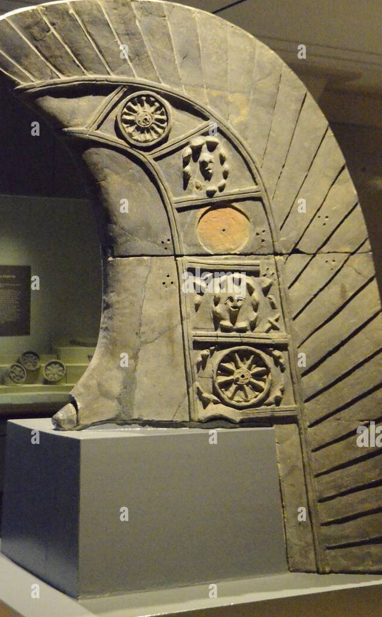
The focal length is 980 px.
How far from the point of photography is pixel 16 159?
6485 mm

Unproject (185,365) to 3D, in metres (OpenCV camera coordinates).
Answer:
(-0.02, 0.17, 2.90)

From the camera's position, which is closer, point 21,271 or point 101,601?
point 101,601

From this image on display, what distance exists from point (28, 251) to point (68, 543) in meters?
3.92

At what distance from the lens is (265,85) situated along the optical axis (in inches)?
120

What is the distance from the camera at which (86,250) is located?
21.6 feet

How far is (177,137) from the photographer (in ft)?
9.70

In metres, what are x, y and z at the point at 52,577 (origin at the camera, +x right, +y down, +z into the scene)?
(-0.39, 0.76, 2.77)

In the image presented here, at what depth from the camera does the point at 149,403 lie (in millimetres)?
2858

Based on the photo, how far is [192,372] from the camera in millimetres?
2899

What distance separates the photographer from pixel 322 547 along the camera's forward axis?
2.92m

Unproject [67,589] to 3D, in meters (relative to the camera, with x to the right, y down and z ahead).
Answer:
(-0.33, 0.76, 2.66)

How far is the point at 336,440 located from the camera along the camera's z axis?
116 inches

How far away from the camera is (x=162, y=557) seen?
2725 mm

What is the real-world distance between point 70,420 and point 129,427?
175mm

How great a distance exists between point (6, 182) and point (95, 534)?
418 centimetres

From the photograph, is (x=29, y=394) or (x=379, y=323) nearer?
(x=379, y=323)

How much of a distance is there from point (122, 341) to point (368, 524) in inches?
36.3

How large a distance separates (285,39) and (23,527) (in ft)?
11.0

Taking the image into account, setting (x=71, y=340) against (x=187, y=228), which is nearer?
(x=187, y=228)

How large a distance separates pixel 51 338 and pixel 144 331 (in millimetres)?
3616
